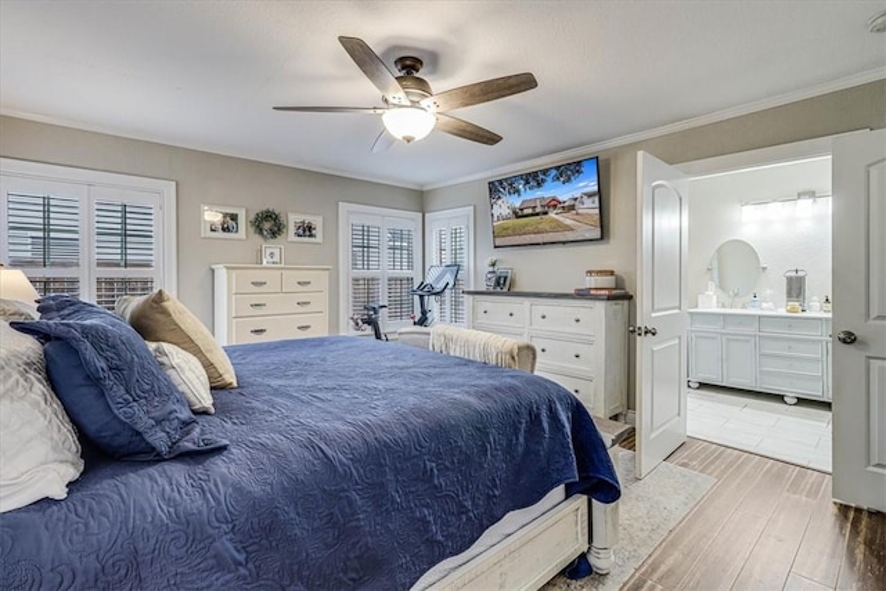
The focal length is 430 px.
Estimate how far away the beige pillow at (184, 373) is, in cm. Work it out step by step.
Endpoints: (162, 342), (213, 414)
Actual size ≈ 26.5 cm
Size in the image = √((213 - 162)² + (414 - 342)²) = 88 px
Distance = focal length · actual size / size in the image = 430 · 26.5 / 88 = 129.5 cm
